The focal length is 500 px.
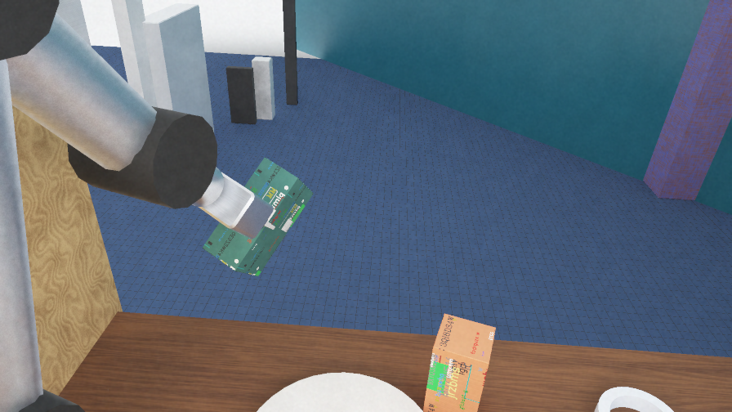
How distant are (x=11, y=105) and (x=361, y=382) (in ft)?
1.702

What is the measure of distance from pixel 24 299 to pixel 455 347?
440 millimetres

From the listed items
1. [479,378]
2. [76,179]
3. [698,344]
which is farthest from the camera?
[698,344]

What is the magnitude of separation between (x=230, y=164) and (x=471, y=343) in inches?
95.89

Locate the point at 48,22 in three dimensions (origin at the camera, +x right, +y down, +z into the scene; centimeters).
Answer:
(-21.4, -12.4, 33.5)

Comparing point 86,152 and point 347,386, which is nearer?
point 86,152

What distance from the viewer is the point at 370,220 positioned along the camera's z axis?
2.390 meters

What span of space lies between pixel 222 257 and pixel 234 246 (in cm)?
2.3

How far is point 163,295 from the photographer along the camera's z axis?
1.875m

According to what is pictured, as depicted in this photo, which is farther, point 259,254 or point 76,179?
point 259,254

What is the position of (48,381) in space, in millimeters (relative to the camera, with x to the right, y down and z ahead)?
(-410, 226, 642)

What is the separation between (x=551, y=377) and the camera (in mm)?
727

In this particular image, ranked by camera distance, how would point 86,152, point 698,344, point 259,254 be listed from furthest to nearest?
point 698,344 → point 259,254 → point 86,152

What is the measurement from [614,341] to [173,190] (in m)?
1.740

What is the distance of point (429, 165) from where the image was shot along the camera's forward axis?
2.935 m

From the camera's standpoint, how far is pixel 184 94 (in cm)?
257.5

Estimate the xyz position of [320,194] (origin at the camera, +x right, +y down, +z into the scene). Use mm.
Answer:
(-236, -62, 2587)

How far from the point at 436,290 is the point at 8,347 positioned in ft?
5.566

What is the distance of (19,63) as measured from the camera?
0.347m

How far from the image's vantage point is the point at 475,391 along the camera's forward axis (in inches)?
23.94

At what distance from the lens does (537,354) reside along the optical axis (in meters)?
0.764

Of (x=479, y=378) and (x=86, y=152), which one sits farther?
(x=479, y=378)

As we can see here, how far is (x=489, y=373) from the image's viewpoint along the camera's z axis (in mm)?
727
